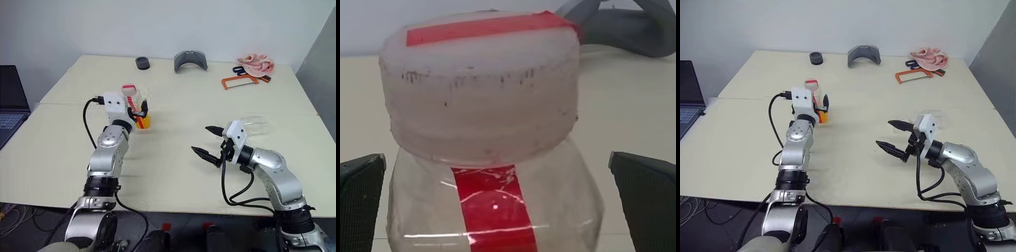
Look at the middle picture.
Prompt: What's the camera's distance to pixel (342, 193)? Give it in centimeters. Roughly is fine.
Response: roughly 7 cm

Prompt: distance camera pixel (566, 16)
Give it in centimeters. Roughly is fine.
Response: roughly 43 cm

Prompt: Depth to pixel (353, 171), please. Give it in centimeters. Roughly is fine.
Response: roughly 7 cm

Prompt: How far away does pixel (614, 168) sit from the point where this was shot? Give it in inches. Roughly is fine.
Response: roughly 4 in

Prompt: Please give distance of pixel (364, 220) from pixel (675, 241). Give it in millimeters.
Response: roughly 70 mm

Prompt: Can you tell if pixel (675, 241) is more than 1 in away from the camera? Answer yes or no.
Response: yes

